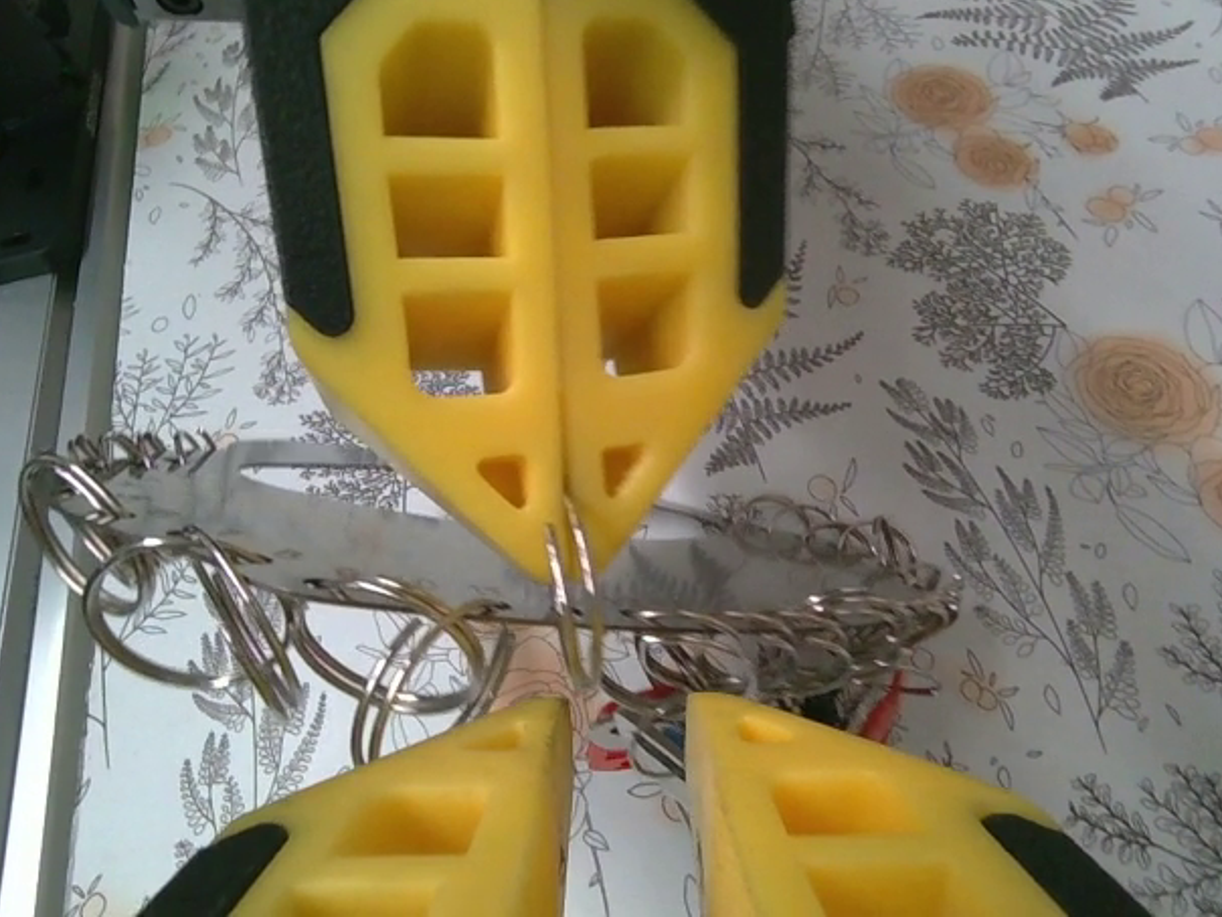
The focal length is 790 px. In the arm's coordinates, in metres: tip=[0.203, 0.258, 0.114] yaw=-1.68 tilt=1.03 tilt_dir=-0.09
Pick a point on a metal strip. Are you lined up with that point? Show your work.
Metal strip: at (49, 764)
Spot straight below the gripper: (642, 840)
Offset right in the picture ≈ -0.148 m
Offset up in the picture ≈ 0.020 m
Picture right, in the arm's axes = (cos(yaw), sin(yaw)) = (cos(-1.68), sin(-1.68)) = (-0.109, -0.994)
Picture up, in the arm's axes = (-sin(yaw), cos(yaw)) = (0.994, -0.109)
Move = offset right × picture right + offset up × picture up = -0.148 × (-0.109, -0.994) + 0.020 × (0.994, -0.109) = (0.036, 0.145) m
Target = tip + move = (0.203, 0.258) + (0.036, 0.145) = (0.239, 0.403) m
Distance to move = √(0.036² + 0.145²) = 0.149 m
Lined up (within 0.02 m)? 0.149 ≥ 0.02, so no
